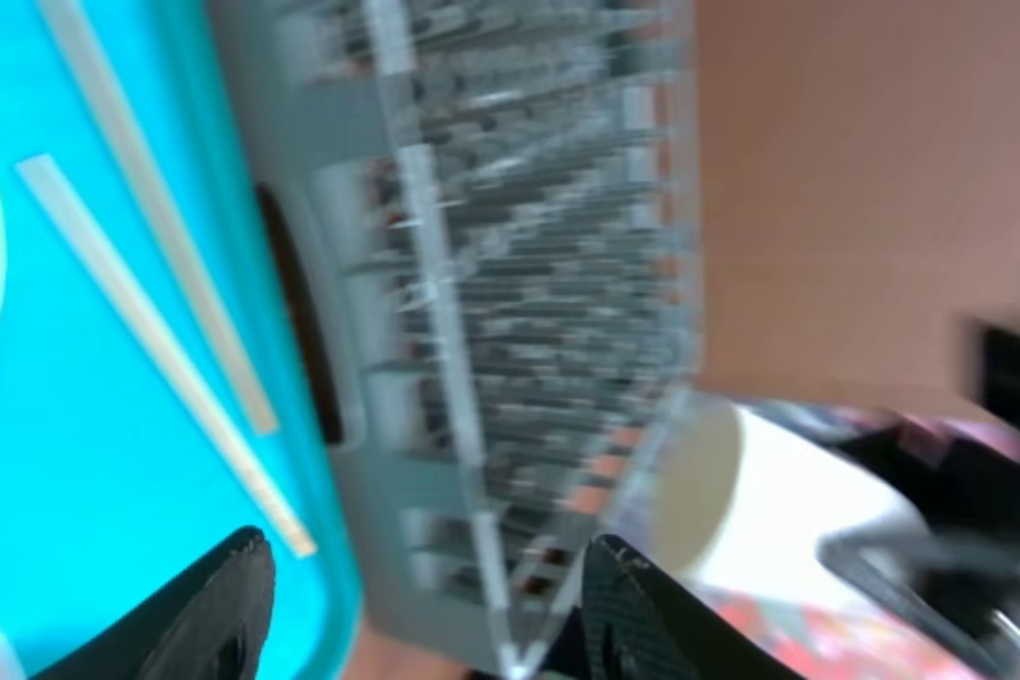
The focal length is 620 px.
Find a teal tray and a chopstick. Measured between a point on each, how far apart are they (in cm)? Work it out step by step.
Teal tray: pixel (65, 493), depth ≈ 24.0 cm
Chopstick: pixel (65, 208), depth ≈ 23.7 cm
Gap across the image ≈ 11.2 cm
Depth gap = 24.0 − 23.7 = 0.3 cm
Straight-line distance = √(gap across the image² + depth gap²) = √(11.2² + 0.3²) = 11.2 cm
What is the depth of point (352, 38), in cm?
24.9
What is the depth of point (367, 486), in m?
0.357
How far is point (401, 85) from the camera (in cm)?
24.9
